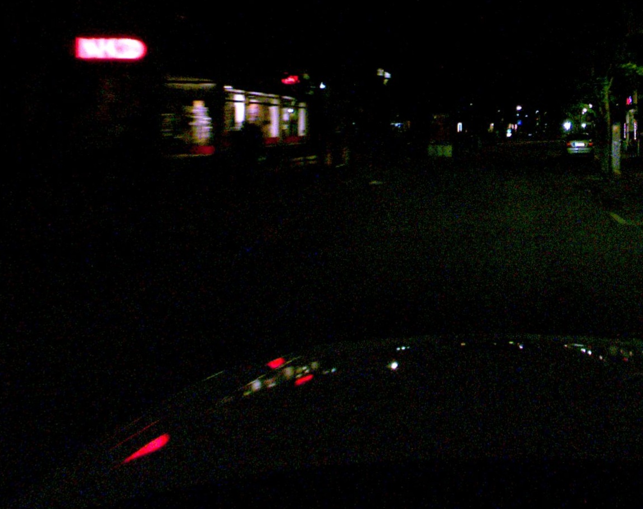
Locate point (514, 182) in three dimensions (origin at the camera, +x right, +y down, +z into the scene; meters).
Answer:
(5.58, -1.87, 15.23)

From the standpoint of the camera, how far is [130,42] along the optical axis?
18504mm

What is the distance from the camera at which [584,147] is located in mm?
26322

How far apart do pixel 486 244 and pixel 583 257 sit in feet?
4.62

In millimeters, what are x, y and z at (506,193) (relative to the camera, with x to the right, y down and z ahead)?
(4400, -1289, 12599)

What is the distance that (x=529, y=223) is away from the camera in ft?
28.2

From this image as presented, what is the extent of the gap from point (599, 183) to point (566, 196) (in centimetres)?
330

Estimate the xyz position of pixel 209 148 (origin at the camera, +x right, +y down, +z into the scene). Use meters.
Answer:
(-4.24, -4.18, 23.50)

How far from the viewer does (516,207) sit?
10390 mm

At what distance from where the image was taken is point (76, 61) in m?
19.4

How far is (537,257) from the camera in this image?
6.28 metres

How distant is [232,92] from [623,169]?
1615cm

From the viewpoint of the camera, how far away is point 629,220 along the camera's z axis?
8.40 m

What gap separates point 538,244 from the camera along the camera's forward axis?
7006 millimetres

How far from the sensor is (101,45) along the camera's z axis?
61.8 feet
